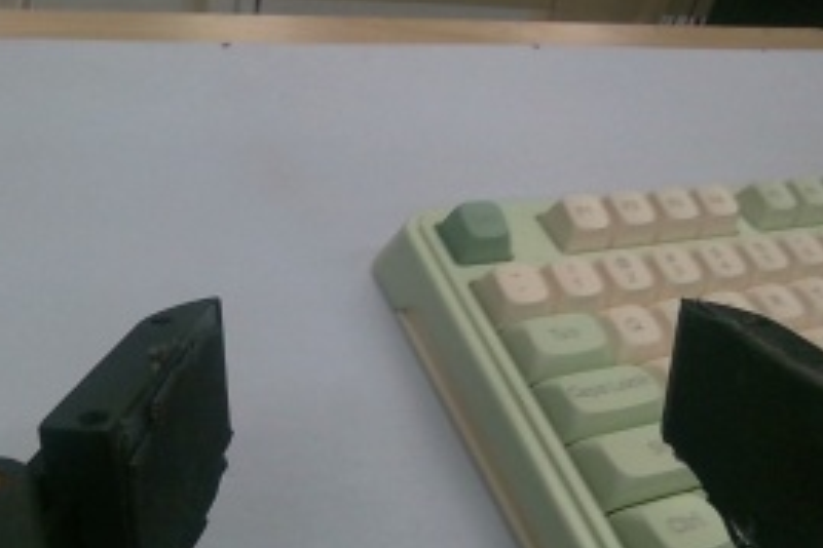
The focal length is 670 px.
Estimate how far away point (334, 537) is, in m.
0.161
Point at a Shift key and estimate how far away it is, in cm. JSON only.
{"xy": [599, 401], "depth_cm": 16.4}
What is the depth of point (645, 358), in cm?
18.4
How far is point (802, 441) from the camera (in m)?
0.075
